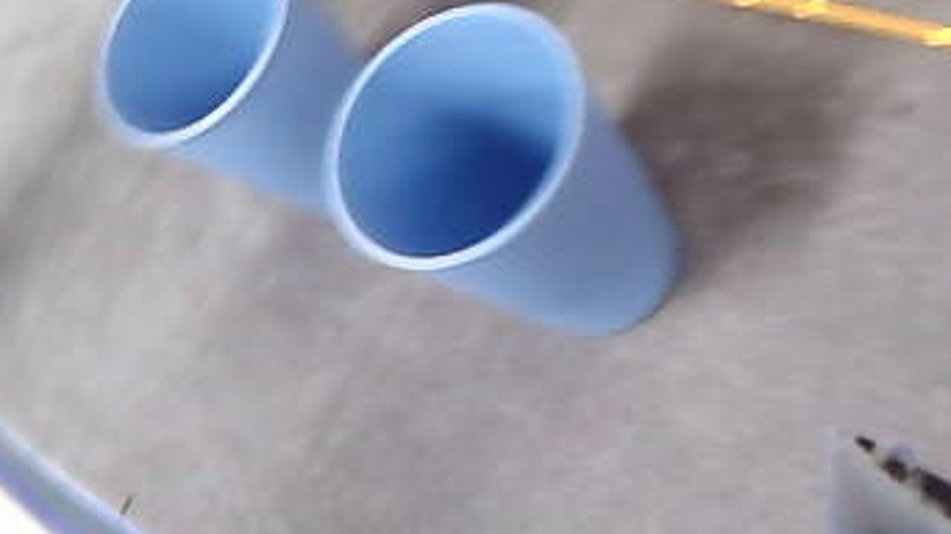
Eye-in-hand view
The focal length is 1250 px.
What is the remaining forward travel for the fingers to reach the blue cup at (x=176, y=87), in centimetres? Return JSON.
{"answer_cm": 34.8}
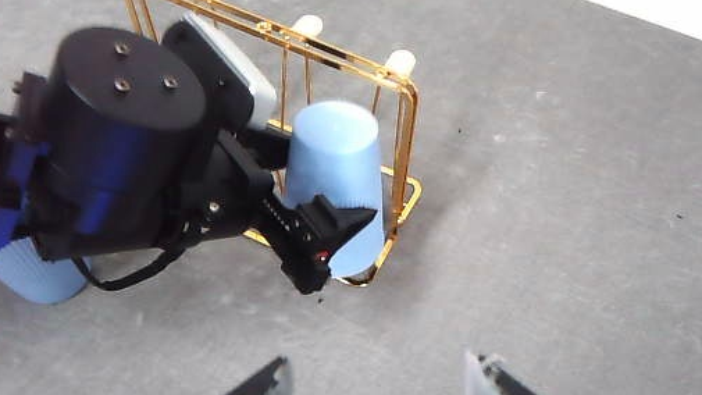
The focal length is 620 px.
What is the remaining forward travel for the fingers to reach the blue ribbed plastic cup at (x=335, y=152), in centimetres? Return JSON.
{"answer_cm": 25.3}
